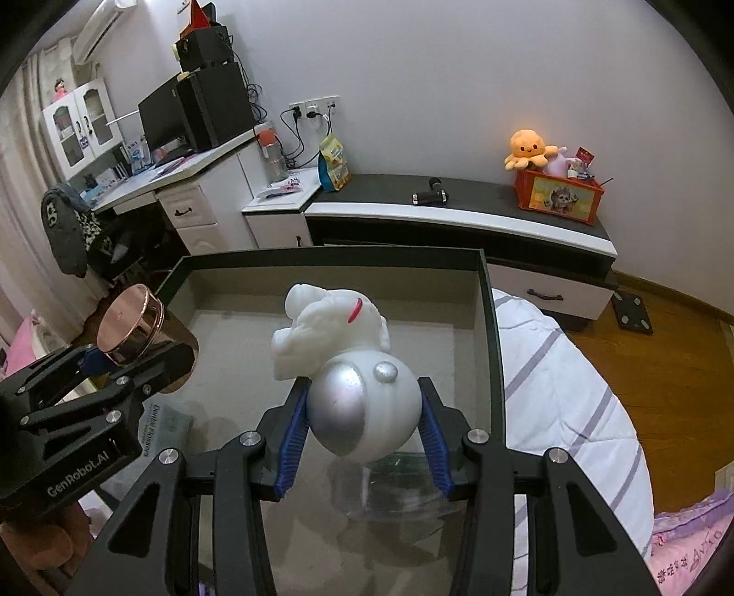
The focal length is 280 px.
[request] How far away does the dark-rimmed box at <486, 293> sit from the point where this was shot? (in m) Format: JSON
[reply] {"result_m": 0.170}
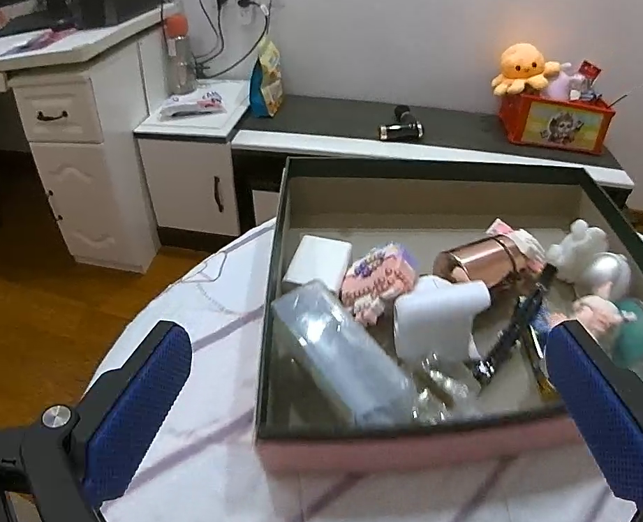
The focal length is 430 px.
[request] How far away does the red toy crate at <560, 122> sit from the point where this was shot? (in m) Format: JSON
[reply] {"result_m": 1.072}
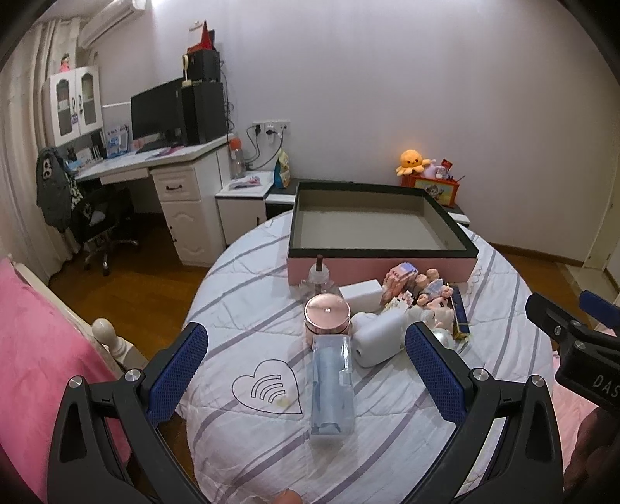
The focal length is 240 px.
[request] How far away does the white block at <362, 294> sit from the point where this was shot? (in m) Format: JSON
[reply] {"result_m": 0.262}
